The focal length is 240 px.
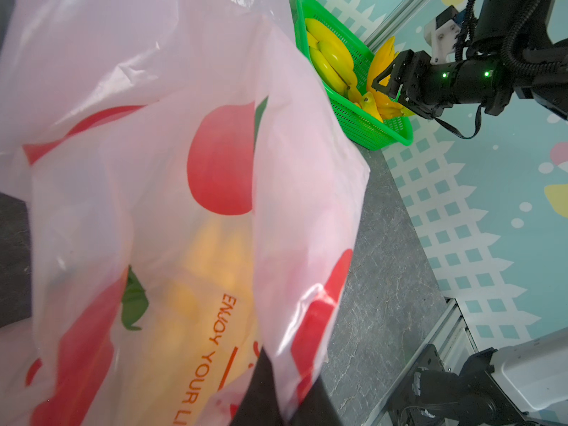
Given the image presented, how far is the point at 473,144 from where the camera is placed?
1.941 ft

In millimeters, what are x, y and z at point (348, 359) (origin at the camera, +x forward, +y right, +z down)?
(375, 101, 213)

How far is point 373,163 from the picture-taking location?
0.65 m

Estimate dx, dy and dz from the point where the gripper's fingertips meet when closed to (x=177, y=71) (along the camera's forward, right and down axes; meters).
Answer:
(0.031, -0.058, -0.120)

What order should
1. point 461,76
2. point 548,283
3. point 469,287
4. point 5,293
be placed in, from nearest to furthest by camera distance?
point 5,293, point 461,76, point 548,283, point 469,287

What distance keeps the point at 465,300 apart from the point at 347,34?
0.72 metres

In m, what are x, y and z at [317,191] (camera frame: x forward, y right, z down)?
(0.076, 0.011, -0.007)

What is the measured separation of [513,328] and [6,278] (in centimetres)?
89.1

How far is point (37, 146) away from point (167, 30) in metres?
0.08

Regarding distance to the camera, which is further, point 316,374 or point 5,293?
point 5,293

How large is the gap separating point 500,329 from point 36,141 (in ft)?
2.85

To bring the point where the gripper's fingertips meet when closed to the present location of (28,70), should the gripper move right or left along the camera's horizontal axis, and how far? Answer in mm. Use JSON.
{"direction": "left", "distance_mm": 114}

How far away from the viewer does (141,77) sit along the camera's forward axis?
12.4 cm

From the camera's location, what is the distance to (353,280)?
17.50 inches

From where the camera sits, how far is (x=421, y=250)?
2.127 feet

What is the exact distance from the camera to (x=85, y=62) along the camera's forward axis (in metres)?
0.11

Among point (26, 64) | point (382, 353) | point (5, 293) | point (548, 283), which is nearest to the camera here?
point (26, 64)

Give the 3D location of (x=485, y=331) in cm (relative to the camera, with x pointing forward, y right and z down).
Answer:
(62.1, 51.9, 28.7)

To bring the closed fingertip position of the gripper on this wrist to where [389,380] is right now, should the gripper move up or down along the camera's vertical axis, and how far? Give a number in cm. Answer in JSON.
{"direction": "down", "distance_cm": 22.0}

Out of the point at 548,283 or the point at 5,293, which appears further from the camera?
the point at 548,283

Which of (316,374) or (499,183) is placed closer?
(316,374)

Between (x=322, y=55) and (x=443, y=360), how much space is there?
2.220 ft

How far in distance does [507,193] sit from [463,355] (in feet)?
1.24

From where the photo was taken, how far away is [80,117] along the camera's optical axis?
4.58 inches

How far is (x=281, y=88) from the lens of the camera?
0.09 meters

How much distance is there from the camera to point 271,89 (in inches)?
3.63

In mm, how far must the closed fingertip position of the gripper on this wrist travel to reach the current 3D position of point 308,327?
27
